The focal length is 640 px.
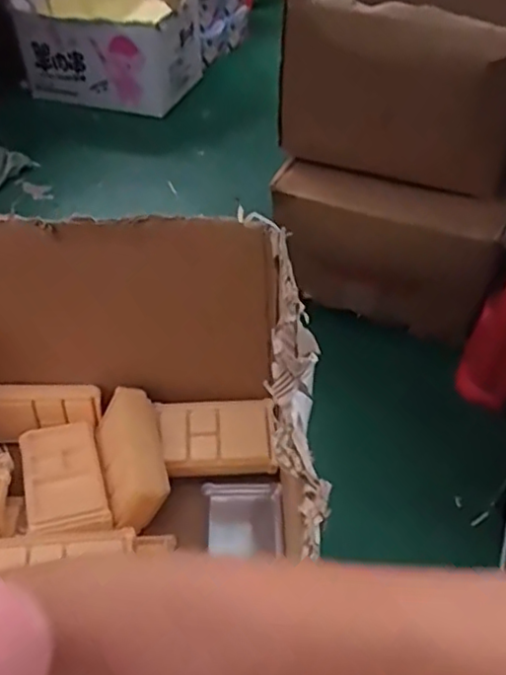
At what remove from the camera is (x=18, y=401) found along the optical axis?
0.707 metres

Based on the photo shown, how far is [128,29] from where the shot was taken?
1879mm

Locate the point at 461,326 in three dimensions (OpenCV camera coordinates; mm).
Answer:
(415, -23, 1291)

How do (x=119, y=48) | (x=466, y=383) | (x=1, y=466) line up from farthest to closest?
1. (x=119, y=48)
2. (x=466, y=383)
3. (x=1, y=466)

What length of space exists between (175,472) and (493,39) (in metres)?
0.862

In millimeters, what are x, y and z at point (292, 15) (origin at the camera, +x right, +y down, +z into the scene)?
(71, -577, 1128)

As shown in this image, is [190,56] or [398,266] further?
[190,56]

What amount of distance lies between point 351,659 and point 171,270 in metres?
0.456

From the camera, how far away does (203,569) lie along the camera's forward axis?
28.0 cm

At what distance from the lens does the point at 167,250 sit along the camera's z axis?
62.9 cm

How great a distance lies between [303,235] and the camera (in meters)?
1.264

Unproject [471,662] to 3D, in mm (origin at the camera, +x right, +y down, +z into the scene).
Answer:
(86, 128, 259)

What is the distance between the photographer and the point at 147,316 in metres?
0.724

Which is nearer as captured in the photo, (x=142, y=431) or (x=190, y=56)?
(x=142, y=431)

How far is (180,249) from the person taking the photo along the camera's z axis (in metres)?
0.626

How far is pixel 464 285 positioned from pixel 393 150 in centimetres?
29.7

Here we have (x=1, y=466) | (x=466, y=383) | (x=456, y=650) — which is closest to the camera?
(x=456, y=650)

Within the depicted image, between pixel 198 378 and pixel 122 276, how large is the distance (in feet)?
0.598

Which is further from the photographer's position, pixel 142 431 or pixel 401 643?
pixel 142 431

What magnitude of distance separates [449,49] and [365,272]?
0.436m

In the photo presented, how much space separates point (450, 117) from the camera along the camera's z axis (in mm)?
1146

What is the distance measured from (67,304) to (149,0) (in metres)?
1.750

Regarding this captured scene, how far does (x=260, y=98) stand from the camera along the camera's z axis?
1.784 meters
